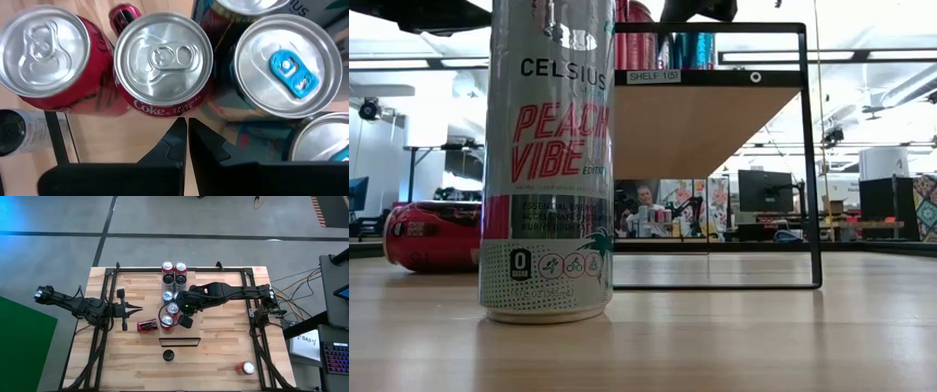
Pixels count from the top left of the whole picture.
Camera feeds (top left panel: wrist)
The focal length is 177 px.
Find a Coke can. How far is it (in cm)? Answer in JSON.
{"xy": [162, 63], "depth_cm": 9.4}
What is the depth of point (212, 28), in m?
0.109
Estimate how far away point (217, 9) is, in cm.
9.4
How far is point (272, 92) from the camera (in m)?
0.083
